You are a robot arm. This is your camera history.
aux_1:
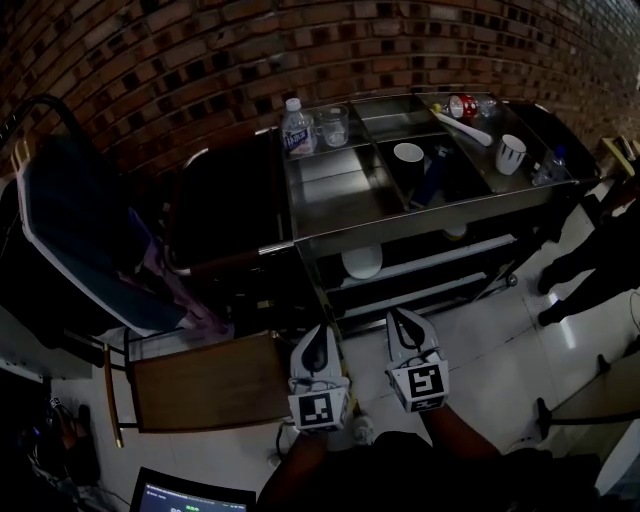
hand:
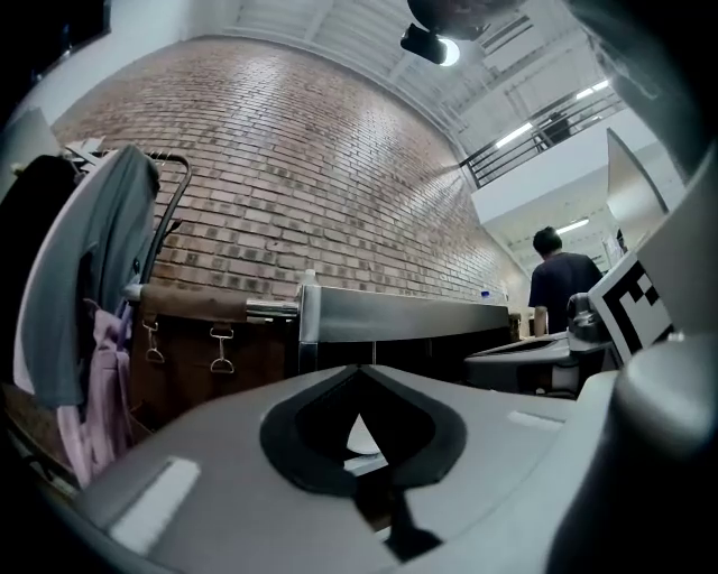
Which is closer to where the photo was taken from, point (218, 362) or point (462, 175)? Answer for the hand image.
Point (218, 362) is the nearer one.

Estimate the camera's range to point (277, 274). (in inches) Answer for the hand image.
Estimated at 25.3 inches.

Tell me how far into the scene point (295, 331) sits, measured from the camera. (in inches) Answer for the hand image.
Roughly 8.6 inches.

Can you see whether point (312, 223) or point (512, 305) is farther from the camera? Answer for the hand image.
Point (512, 305) lies farther out.

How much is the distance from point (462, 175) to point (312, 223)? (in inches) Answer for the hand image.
The distance is about 127.9 inches.

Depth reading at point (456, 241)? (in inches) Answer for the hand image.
Roughly 60.5 inches.

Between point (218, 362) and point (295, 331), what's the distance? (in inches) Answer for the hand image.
They're about 4.4 inches apart.

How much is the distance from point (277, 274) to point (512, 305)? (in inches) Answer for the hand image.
Around 137.7 inches.

